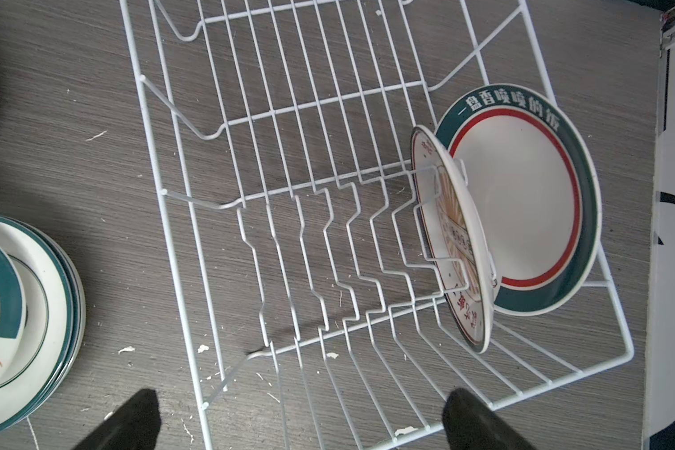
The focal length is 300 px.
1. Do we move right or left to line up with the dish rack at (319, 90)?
right
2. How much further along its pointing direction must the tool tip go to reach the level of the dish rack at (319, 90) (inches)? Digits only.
12.5
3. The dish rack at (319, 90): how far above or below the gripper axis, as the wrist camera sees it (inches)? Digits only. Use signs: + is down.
-2.7
